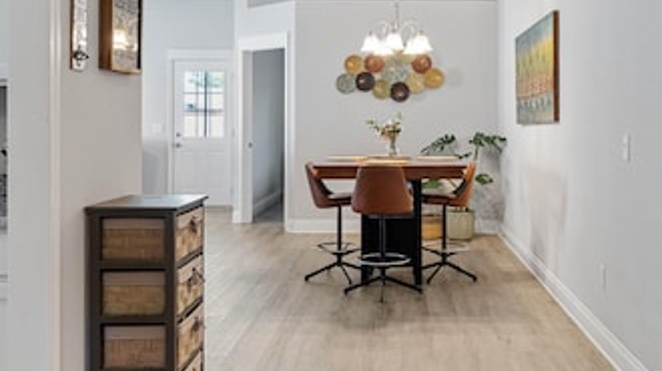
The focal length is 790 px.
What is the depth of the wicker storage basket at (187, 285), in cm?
290.6
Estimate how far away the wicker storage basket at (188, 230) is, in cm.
292.8
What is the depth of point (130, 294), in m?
2.734
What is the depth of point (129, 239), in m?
2.740
